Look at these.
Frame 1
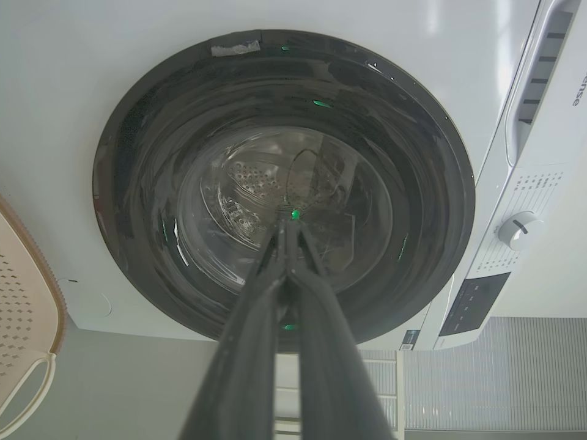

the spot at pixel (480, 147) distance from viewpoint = 38.9 cm
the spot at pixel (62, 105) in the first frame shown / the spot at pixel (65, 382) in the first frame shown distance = 57.1 cm
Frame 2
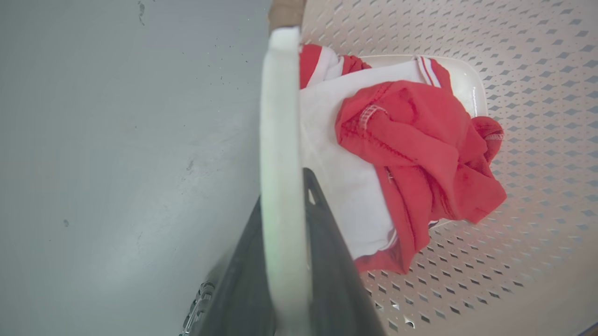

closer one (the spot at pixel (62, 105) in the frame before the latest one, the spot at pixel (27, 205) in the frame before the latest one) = the spot at pixel (62, 105) in the frame before the latest one
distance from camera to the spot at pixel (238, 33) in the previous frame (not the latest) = 29.2 cm
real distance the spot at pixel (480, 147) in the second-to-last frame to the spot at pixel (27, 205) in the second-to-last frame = 67.6 cm
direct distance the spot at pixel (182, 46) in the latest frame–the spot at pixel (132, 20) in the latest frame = 9.7 cm
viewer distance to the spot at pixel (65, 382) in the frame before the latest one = 60.8 cm
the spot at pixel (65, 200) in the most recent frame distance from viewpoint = 39.8 cm
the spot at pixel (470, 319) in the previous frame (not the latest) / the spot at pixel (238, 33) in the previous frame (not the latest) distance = 63.4 cm
